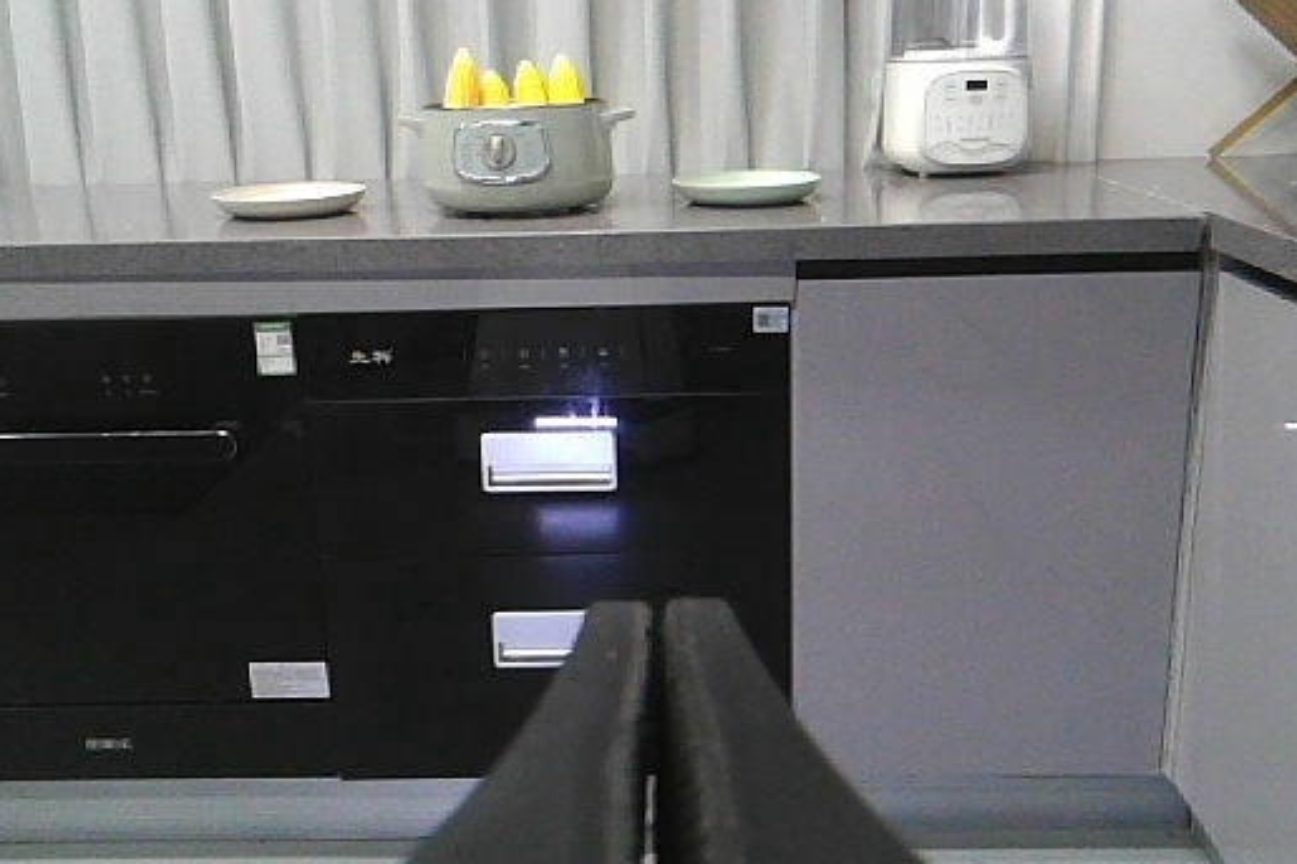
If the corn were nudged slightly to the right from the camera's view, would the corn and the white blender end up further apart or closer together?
closer together
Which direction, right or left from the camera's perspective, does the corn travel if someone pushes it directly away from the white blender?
left
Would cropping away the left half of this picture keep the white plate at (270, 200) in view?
no
